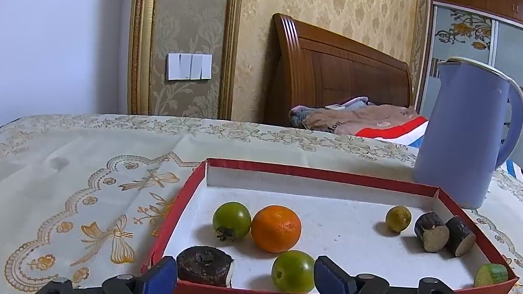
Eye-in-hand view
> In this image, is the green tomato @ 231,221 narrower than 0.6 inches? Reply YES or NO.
NO
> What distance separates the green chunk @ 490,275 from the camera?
7.6 inches
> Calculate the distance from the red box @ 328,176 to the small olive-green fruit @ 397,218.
3.9 inches
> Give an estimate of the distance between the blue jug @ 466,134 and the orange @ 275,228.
14.0 inches
